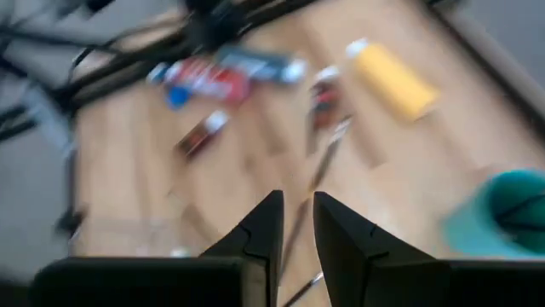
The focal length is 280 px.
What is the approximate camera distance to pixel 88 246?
46.5 centimetres

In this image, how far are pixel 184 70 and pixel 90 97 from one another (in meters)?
0.25

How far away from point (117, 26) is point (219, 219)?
572 millimetres

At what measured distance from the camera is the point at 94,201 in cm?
49.7

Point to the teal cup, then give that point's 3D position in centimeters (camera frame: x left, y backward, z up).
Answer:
(502, 214), at (-24.2, -28.8, -6.3)

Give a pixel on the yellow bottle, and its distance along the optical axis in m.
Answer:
(392, 78), 0.412 m

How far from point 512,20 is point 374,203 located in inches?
15.82

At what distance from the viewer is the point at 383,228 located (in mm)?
376

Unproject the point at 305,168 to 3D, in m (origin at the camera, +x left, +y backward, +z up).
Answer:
(-0.051, -0.433, -0.022)

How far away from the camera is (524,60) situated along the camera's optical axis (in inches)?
16.86

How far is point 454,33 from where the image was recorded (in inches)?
18.08

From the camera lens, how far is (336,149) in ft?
1.42

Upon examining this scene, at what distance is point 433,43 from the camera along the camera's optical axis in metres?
0.47

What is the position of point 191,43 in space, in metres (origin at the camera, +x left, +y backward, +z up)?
(0.166, -0.565, 0.226)

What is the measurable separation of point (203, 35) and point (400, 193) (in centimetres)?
46.7

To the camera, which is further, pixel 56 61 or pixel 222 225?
pixel 56 61

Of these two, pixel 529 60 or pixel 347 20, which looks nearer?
pixel 529 60

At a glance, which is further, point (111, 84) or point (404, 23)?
point (111, 84)

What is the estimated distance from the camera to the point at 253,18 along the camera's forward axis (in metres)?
0.57
